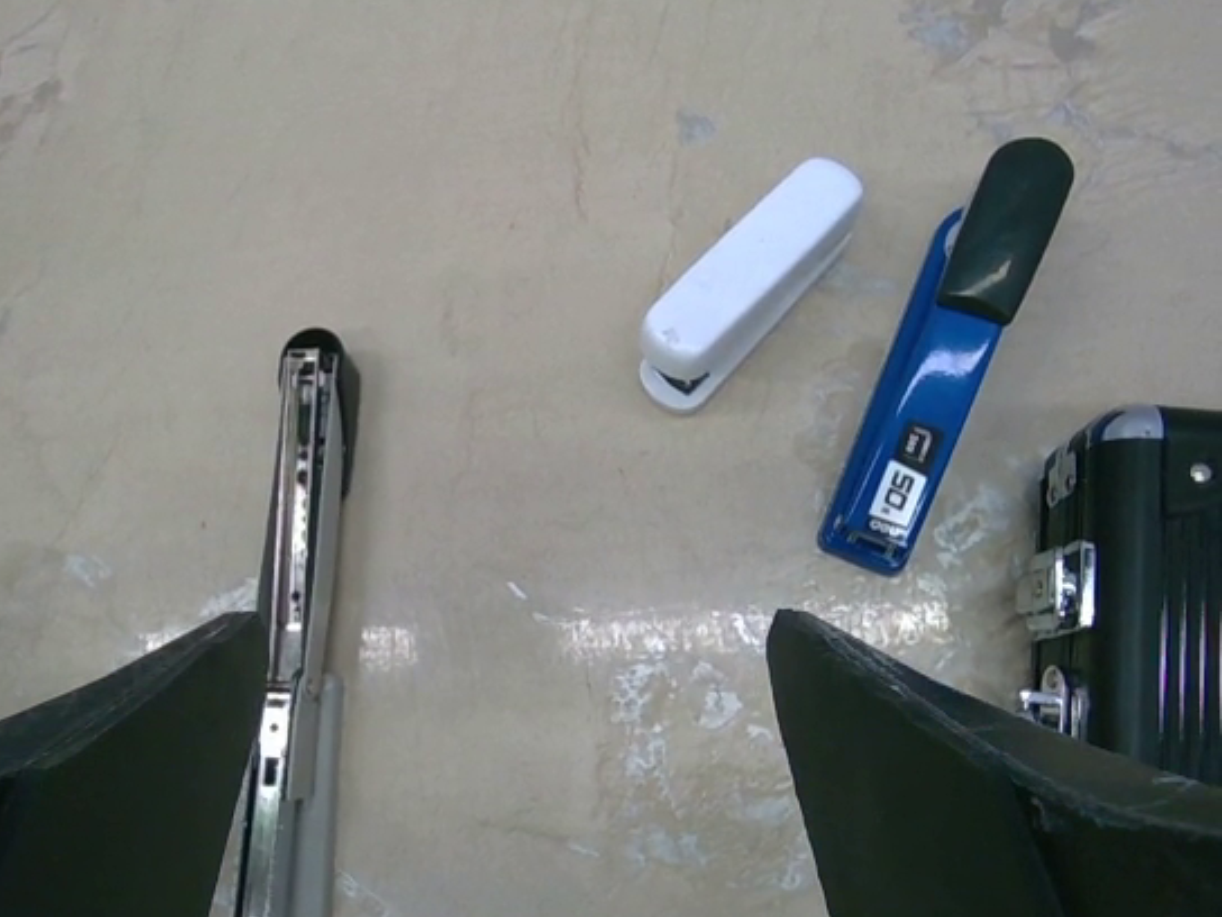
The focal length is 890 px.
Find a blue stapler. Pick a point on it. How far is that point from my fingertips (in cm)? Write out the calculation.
Where the fingertips would meet: pixel (512, 632), depth ≈ 14.9 cm
Blue stapler: pixel (942, 389), depth ≈ 29.3 cm
Forward = object depth - fingertip depth = 29.3 - 14.9 = 14.4 cm
Right of the fingertips ≈ 14.2 cm
Down from the fingertips ≈ -6.3 cm
Distance = √(forward² + right² + down²) = √(14.4² + 14.2² + (-6.3)²) = 21.2 cm
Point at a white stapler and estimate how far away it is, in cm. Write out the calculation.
Position in the image: (751, 284)
Opposite edges: (644, 387), (855, 176)
Size in the image = √((855 - 644)² + (387 - 176)²) = 298 px
Actual size ≈ 10.8 cm
Distance = focal length · actual size / size in the image = 890 · 10.8 / 298 = 32.3 cm
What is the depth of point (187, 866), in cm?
11.6
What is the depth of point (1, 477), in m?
0.401
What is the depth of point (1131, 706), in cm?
24.9
